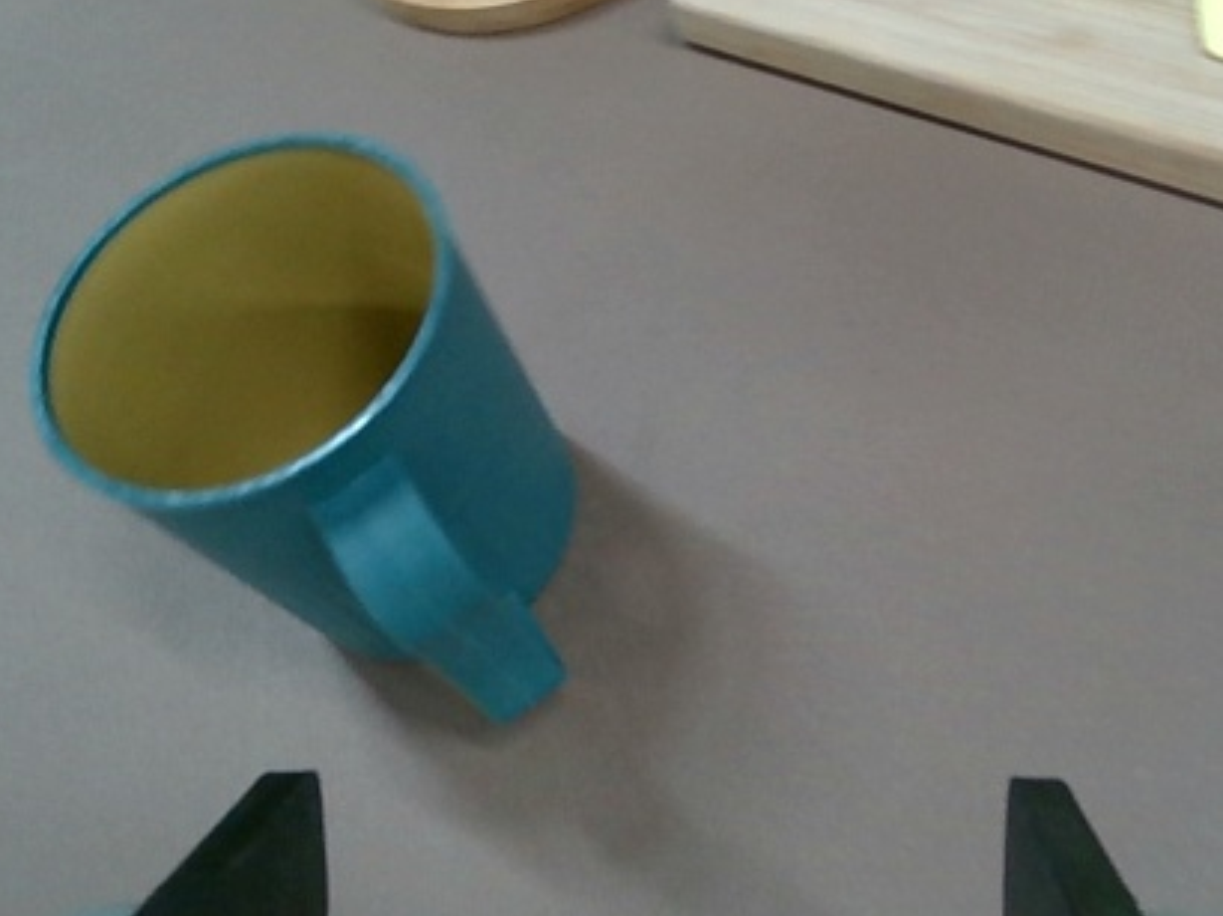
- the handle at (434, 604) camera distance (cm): 20.0
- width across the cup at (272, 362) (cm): 7.4
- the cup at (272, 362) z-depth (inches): 10.5
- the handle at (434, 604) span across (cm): 1.8
